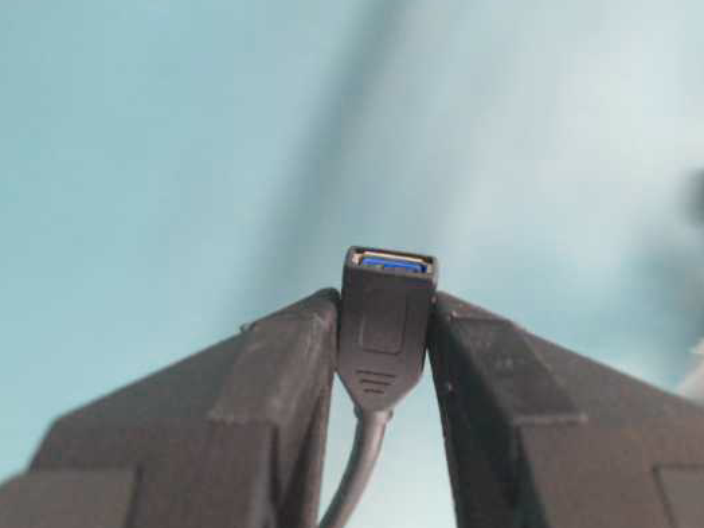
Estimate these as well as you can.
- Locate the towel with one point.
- I don't see any towel in this image.
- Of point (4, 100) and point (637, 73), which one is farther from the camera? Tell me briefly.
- Point (637, 73), by depth.
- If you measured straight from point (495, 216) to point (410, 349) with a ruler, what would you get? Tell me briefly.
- roughly 25.7 cm
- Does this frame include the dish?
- no
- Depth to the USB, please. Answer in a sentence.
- I'd estimate 16.0 cm.
